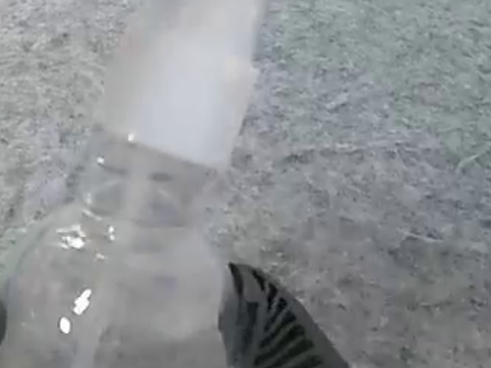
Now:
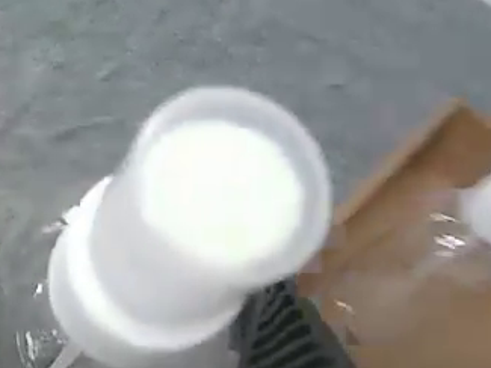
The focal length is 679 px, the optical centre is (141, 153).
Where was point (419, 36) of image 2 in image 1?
out of view
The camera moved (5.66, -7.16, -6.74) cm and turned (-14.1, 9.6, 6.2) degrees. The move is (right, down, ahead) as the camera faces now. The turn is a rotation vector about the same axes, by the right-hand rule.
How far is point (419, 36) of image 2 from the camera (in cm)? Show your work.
Match in image 1: out of view, so can't triangulate
Depth ~ 47.9 cm
